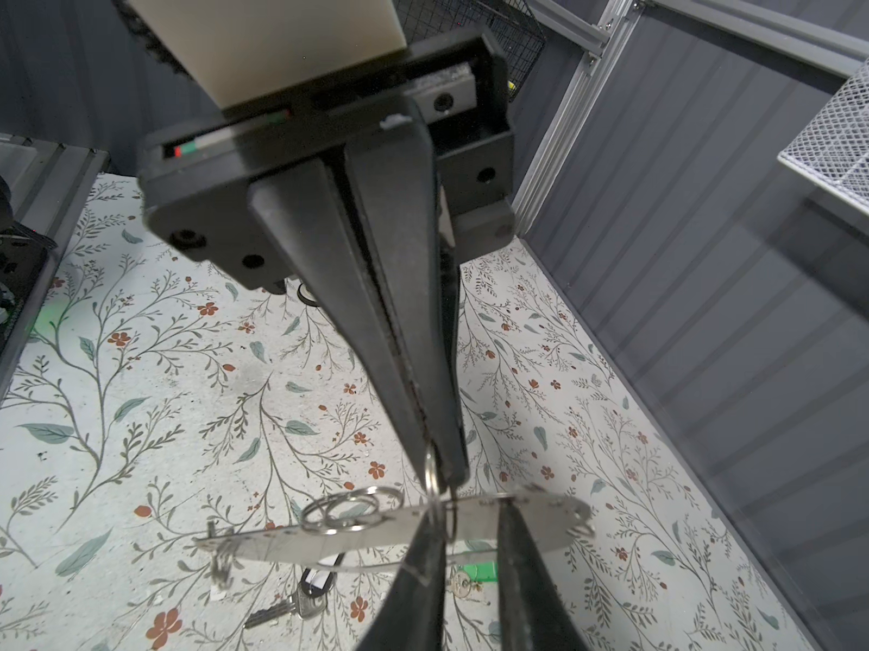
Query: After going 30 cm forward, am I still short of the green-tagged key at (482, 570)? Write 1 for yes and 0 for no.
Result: 0
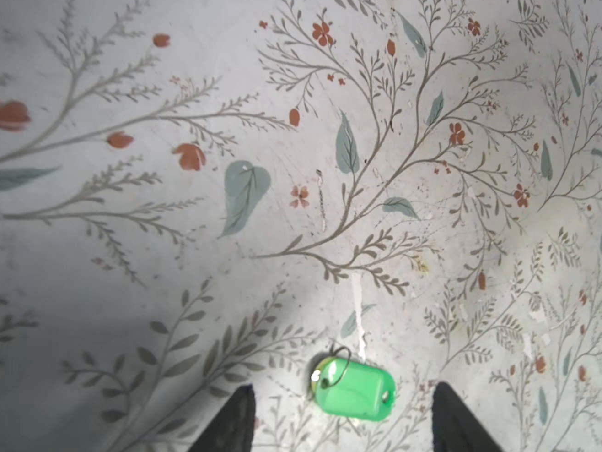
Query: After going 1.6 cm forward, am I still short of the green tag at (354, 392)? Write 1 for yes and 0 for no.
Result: 1
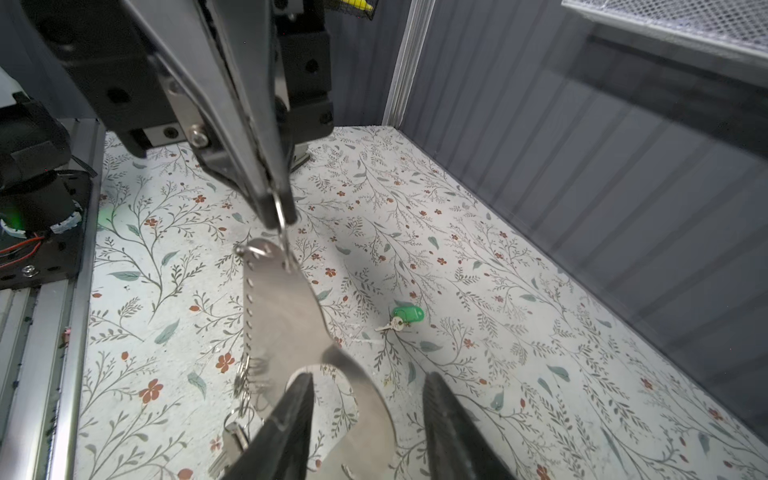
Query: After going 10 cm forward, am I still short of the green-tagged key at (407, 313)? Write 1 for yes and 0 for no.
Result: 1
